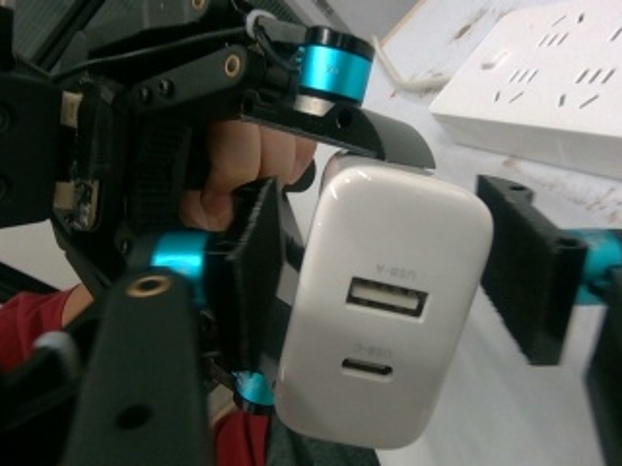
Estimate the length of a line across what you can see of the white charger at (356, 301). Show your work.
Actual span ≈ 3.3 cm
Endpoints: (298, 287), (461, 326)
Span in the image = √((461 - 298)² + (326 - 287)²) = 168 px
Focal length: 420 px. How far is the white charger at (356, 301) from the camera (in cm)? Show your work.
Depth = focal length × actual span / span in the image = 420 × 3.3 / 168 = 8.2 cm
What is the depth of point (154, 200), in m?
0.139
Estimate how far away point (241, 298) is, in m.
0.082
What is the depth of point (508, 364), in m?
0.167
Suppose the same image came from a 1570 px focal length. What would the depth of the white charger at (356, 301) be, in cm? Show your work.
Depth = focal length × actual span / span in the image = 1570 × 3.3 / 168 = 30.8 cm
